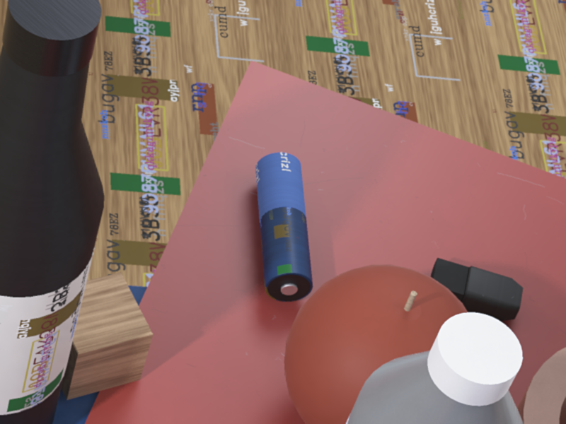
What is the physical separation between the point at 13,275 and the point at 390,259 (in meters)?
0.254

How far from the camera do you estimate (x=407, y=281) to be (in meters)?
0.808

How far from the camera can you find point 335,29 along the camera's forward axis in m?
1.945

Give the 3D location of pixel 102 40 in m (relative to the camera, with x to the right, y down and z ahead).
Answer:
(-0.168, -0.160, 1.867)

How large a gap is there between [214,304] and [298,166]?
0.081 m

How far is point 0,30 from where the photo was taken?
1.847 meters

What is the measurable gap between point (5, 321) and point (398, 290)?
16.8cm

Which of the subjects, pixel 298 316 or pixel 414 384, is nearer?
pixel 414 384

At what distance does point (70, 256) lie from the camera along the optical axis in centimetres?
70.5

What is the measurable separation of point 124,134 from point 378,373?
1098 mm

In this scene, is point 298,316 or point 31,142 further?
point 298,316

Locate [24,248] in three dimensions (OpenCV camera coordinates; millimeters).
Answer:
(-89, 13, 691)

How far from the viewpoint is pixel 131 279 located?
1.695 meters

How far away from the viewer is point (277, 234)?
2.887 ft

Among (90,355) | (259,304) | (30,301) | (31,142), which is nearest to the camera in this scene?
(31,142)

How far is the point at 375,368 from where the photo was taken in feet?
2.573

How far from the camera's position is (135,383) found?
2.744ft
